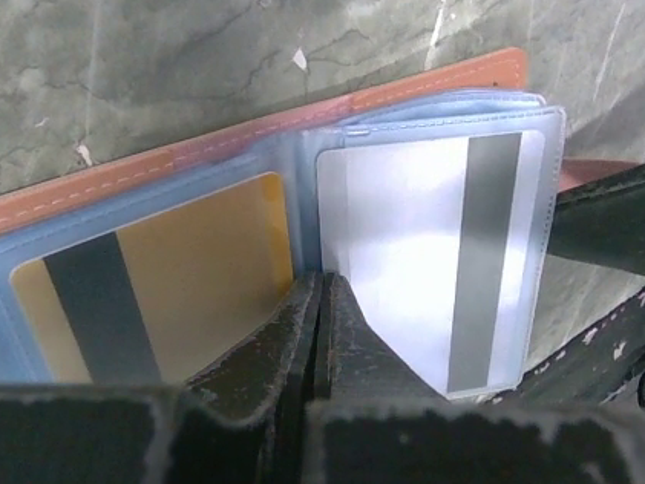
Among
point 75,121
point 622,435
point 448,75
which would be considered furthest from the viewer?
point 448,75

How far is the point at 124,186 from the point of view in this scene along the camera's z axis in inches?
4.59

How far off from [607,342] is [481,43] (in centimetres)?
19.6

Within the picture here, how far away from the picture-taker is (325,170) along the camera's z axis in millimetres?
135

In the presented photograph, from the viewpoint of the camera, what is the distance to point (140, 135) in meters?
0.12

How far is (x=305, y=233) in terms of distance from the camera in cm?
14.2

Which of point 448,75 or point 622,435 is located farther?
point 448,75

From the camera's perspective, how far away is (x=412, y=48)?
0.14m

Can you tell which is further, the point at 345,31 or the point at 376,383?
the point at 345,31

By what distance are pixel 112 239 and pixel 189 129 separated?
0.03 metres

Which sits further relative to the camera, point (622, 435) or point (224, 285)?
point (224, 285)

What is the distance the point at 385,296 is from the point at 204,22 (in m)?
0.08

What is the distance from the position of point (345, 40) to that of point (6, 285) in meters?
0.08

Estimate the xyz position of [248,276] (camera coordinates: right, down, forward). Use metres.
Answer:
(-0.016, 0.008, 0.136)

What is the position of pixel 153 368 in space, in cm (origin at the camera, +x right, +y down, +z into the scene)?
(-3.6, 2.7, 13.1)

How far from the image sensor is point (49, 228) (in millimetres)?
109

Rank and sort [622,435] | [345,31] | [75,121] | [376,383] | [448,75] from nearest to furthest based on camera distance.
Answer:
1. [622,435]
2. [376,383]
3. [75,121]
4. [345,31]
5. [448,75]

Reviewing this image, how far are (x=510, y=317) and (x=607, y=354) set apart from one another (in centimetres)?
16.2

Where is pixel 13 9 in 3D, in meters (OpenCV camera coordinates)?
(-0.049, -0.037, 0.095)

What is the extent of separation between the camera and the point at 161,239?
119 mm

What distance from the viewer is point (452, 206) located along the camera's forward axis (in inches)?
5.69

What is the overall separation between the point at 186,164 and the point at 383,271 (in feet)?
0.19

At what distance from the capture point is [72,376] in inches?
4.75
